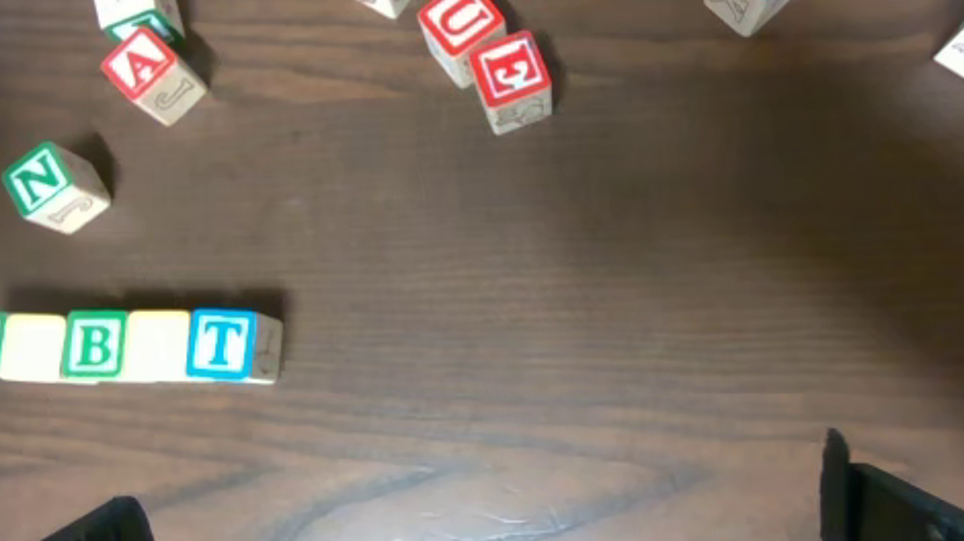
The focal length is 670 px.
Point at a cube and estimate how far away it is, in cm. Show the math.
Pixel: (56, 187)
Edge pixels: (23, 214), (89, 165)
Apparent size = sqrt((89 - 23)^2 + (214 - 165)^2) = 82 px
Actual size ≈ 3.9 cm
Depth = focal length * actual size / apparent size = 670 * 3.9 / 82 = 31.9 cm
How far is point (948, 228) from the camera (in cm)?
28.6
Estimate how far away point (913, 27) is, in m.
0.303
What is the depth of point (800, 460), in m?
0.277
